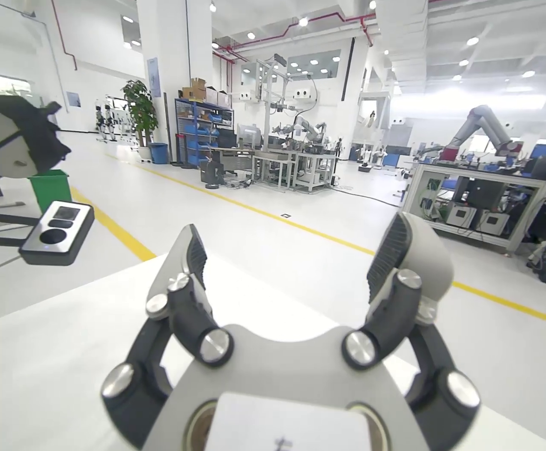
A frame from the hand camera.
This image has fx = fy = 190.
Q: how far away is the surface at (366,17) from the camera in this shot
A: It's 415 centimeters away.
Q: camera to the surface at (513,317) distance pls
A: About 133 centimeters from the camera.
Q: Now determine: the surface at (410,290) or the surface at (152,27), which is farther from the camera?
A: Probably the surface at (152,27).
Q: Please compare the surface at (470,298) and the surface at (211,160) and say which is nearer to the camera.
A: Pretty sure it's the surface at (470,298).
